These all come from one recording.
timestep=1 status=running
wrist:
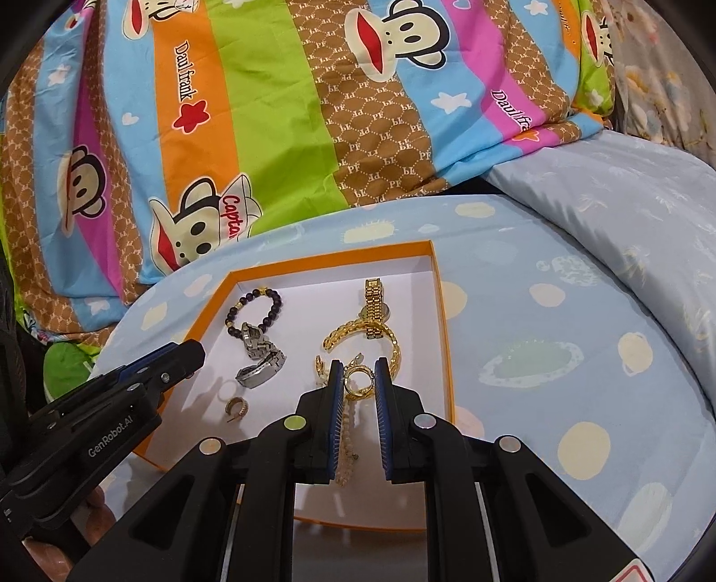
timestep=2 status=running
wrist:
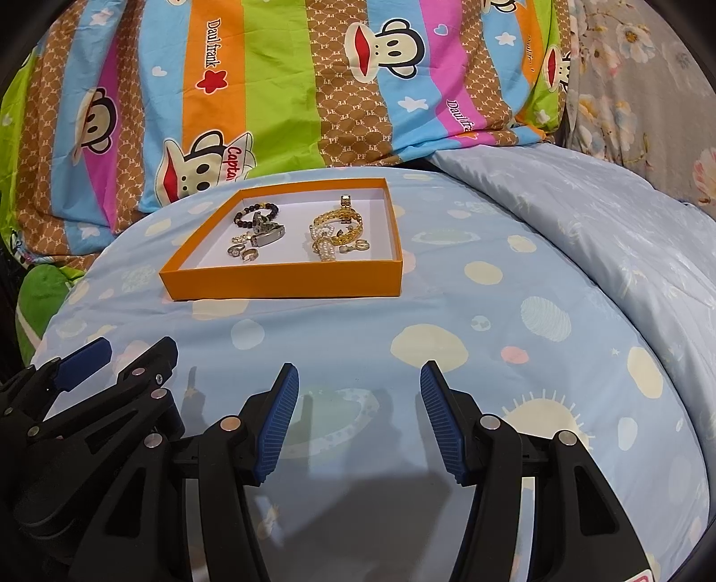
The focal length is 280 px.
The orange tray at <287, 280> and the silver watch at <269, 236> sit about 10.7 cm from each other.
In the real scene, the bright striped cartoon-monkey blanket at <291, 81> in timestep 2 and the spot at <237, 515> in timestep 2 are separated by 64.0 cm, point to point.
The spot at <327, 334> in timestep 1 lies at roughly 21.4 cm from the camera.
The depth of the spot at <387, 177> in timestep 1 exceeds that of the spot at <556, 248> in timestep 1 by 14.9 cm.
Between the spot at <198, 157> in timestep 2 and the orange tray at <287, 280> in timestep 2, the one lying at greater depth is the spot at <198, 157> in timestep 2.
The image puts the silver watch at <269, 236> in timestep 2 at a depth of 28.1 cm.
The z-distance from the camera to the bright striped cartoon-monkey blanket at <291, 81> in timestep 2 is 42.5 cm.
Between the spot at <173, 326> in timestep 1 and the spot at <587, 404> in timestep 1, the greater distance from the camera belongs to the spot at <173, 326> in timestep 1.
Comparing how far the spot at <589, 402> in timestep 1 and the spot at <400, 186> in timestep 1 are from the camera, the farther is the spot at <400, 186> in timestep 1.
